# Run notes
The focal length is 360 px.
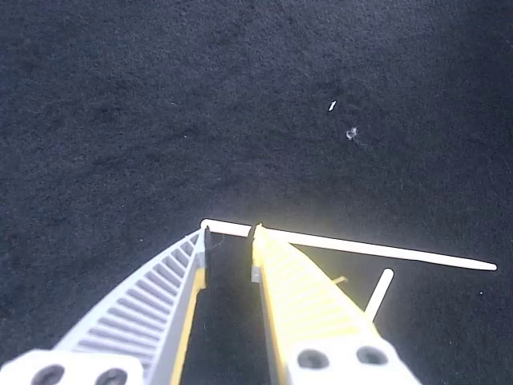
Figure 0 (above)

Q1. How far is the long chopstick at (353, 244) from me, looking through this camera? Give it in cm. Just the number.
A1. 20.3

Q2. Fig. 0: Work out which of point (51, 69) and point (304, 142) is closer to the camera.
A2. point (51, 69)

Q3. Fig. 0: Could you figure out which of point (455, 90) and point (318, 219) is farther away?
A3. point (455, 90)

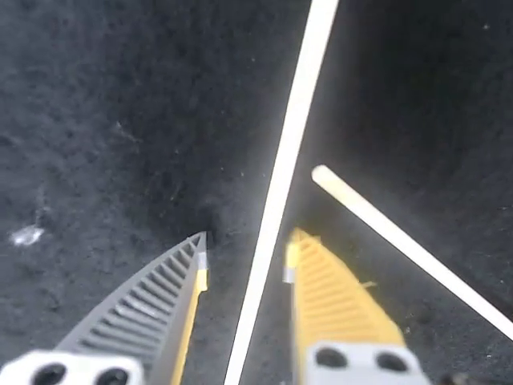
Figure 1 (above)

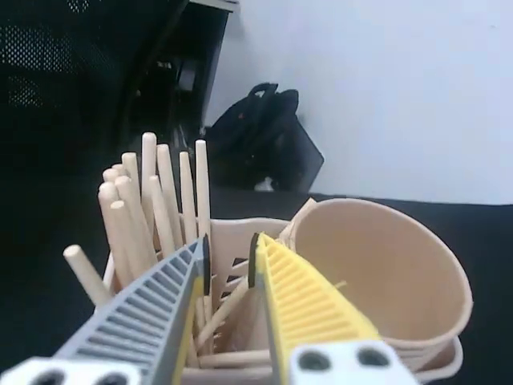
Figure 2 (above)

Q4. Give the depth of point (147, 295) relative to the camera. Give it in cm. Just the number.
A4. 9.9

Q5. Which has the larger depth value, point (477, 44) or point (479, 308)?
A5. point (477, 44)

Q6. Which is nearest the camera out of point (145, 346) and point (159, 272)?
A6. point (145, 346)

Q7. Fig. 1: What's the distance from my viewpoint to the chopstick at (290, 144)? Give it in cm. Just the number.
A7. 10.0

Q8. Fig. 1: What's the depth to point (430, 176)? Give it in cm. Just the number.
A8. 11.3

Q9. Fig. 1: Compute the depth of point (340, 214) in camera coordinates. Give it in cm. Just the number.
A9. 11.5

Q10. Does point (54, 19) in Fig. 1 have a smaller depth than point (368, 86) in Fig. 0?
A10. Yes.

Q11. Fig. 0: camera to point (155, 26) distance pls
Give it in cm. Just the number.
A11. 19.8

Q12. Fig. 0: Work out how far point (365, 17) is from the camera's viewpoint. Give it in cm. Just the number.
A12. 24.5

